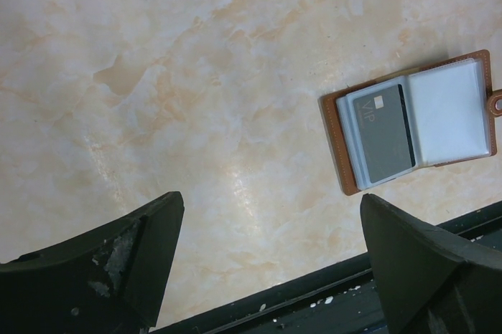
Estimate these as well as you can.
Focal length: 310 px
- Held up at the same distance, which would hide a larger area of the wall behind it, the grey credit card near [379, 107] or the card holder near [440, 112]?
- The card holder.
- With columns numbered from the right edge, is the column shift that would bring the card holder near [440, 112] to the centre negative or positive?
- Positive.
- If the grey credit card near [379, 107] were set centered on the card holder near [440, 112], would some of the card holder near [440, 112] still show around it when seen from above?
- Yes.
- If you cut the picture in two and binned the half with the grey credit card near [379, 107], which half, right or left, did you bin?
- Right.
